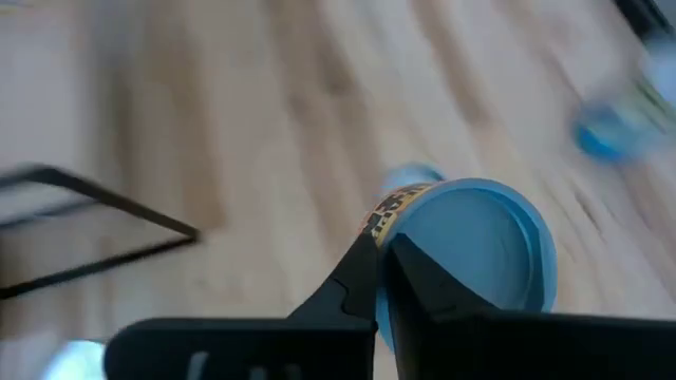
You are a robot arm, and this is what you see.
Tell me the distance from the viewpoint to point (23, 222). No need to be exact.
Looks like 0.36 metres.
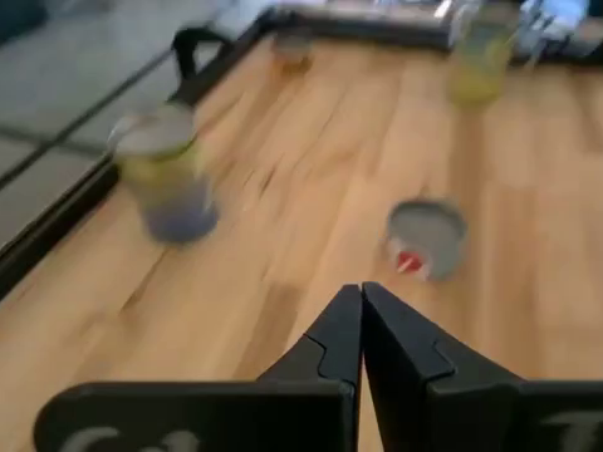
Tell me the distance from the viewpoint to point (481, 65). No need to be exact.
Looks like 0.47 metres.
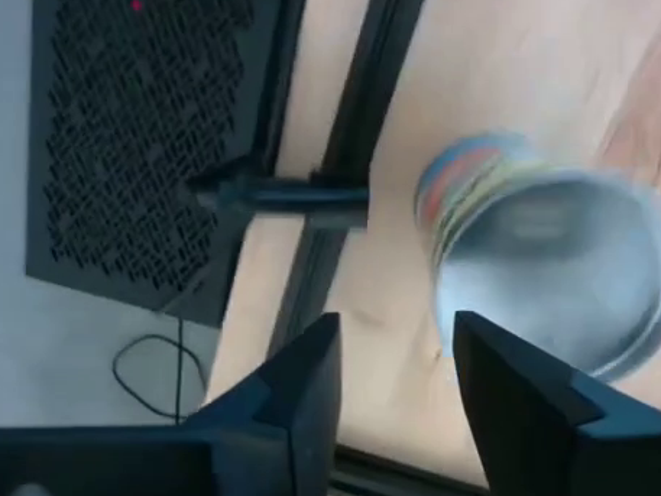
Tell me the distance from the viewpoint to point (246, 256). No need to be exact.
Looks like 0.24 metres.
